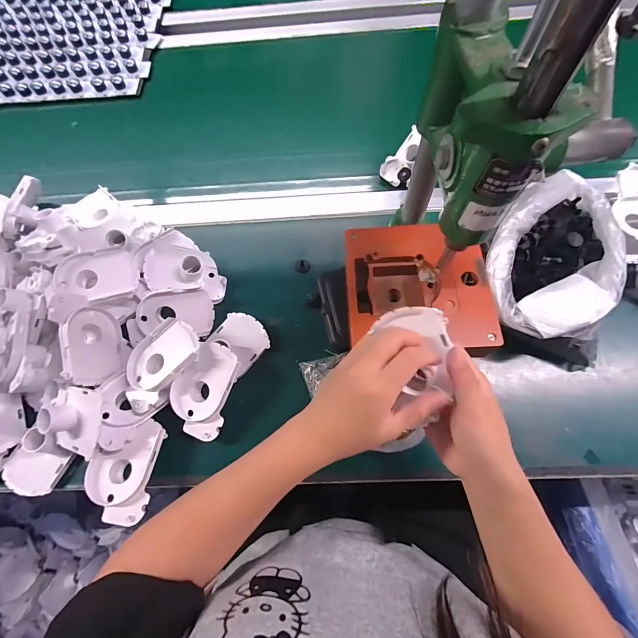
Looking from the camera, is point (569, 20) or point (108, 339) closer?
point (569, 20)

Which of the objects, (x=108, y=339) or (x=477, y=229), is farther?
(x=108, y=339)

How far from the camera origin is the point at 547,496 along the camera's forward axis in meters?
0.50

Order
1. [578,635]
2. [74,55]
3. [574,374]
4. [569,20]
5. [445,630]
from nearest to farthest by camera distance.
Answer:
1. [569,20]
2. [445,630]
3. [578,635]
4. [574,374]
5. [74,55]

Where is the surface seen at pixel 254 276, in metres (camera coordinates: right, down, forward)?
(-0.088, -0.058, 0.454)

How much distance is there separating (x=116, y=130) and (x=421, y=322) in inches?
26.37

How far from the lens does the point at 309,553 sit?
306 mm

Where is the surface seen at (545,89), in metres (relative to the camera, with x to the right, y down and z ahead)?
(0.112, -0.113, 0.163)

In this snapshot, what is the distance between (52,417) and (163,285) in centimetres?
18.1

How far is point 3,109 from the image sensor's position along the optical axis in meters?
0.61

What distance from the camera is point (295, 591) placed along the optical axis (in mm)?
255

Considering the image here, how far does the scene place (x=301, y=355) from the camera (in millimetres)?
408

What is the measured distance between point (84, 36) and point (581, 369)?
100.0 cm

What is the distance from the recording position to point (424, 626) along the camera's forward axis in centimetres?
23.1

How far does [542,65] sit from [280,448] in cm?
29.6

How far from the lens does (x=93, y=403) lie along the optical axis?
0.34m

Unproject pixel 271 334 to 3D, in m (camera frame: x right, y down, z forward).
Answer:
(-0.060, 0.020, 0.417)

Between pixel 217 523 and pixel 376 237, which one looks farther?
pixel 376 237

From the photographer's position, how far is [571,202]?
1.406 ft

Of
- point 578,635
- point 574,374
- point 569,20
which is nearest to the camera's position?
point 569,20

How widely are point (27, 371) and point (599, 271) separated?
0.62 m

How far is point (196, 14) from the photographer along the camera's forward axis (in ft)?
2.26

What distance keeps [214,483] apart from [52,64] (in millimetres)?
797
